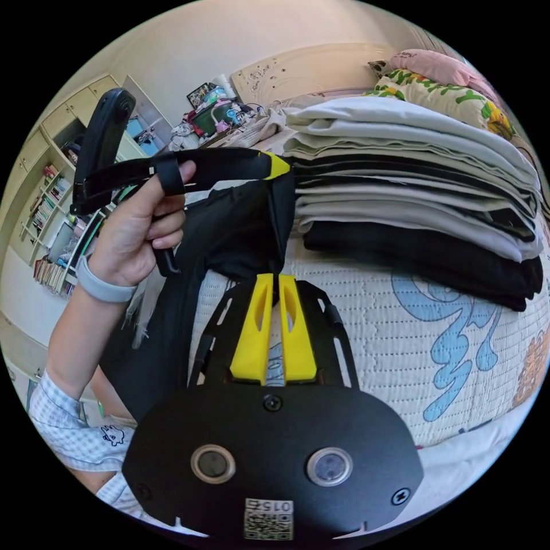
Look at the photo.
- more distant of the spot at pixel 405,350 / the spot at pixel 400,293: The spot at pixel 400,293
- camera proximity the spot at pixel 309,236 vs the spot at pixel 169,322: The spot at pixel 309,236
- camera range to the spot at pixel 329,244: 5.5 in
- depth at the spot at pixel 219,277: 8.8 in
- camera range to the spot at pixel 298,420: 1.5 in
